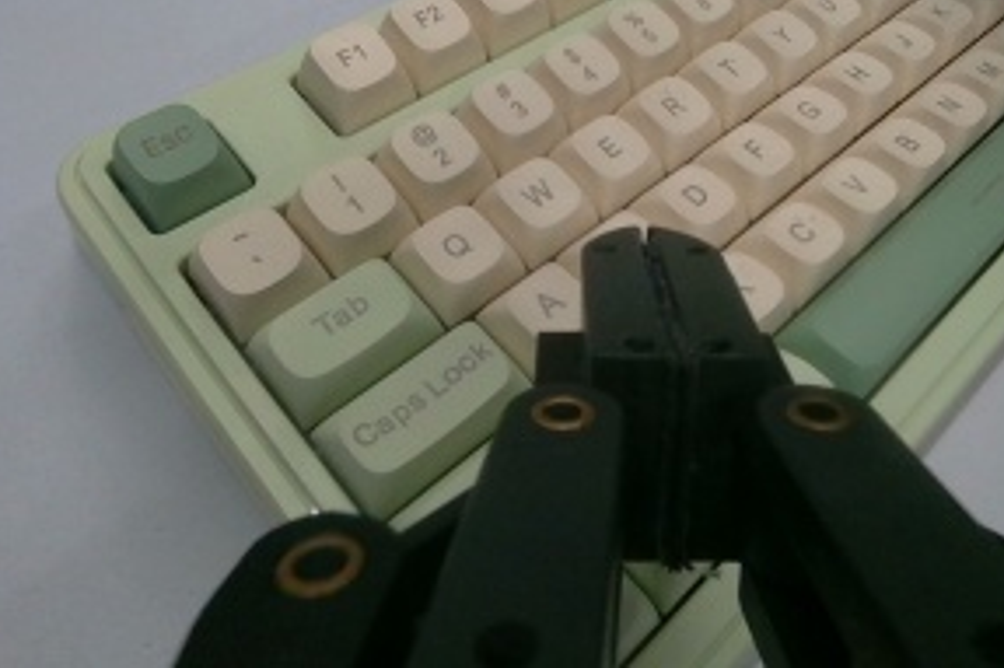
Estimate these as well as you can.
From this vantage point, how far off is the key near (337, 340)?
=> 0.121 meters
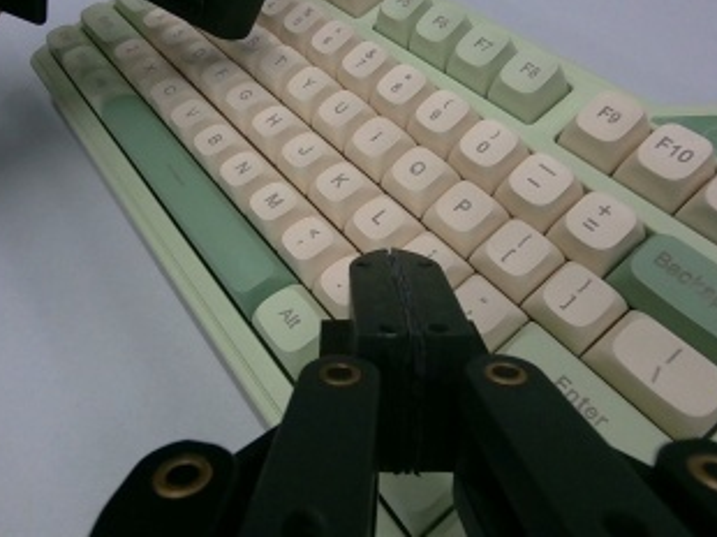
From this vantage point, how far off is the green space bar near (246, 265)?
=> 0.147 meters
